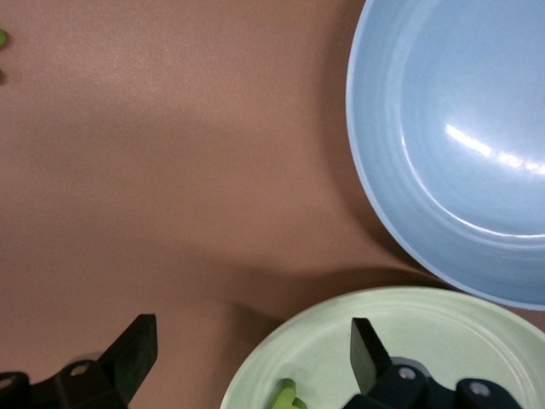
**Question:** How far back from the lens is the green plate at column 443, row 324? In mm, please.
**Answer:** ~178 mm

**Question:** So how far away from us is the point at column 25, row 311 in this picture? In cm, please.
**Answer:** ~20.4 cm

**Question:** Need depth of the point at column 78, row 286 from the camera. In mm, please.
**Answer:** ~198 mm

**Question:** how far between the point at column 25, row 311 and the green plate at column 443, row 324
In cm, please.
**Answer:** ~24.8 cm

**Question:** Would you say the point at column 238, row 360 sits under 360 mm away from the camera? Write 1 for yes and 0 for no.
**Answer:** 1

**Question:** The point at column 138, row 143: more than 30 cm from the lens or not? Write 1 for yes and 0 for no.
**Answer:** 0

